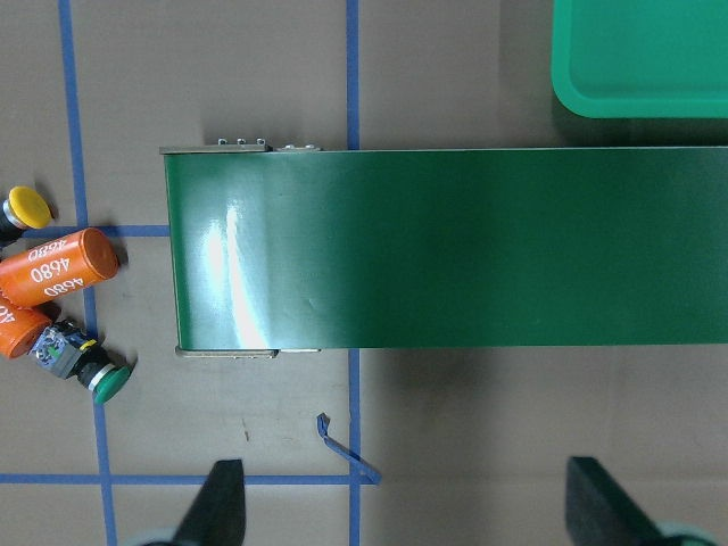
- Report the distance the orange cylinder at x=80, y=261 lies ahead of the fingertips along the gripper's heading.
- Something like 274 millimeters.
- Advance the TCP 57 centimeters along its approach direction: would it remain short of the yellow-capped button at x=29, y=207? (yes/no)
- No
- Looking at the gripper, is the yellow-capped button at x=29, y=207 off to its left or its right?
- From what I can see, left.
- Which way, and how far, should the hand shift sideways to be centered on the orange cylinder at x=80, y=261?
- Something like 246 millimeters left.
